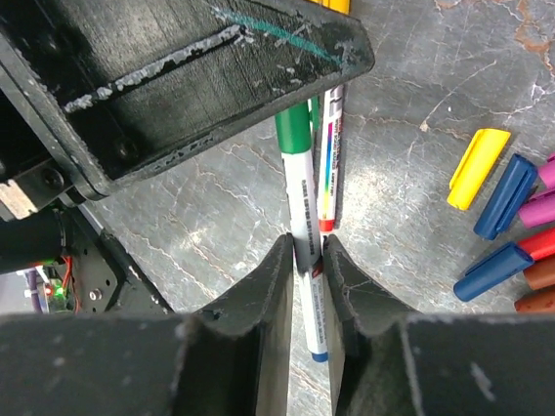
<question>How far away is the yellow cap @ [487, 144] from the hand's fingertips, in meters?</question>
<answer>0.098 m</answer>
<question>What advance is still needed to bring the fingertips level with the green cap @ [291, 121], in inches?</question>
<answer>0.4 in</answer>
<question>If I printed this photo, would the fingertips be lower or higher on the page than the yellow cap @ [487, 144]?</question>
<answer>lower</answer>
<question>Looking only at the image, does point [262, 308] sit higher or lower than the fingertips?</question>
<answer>lower</answer>
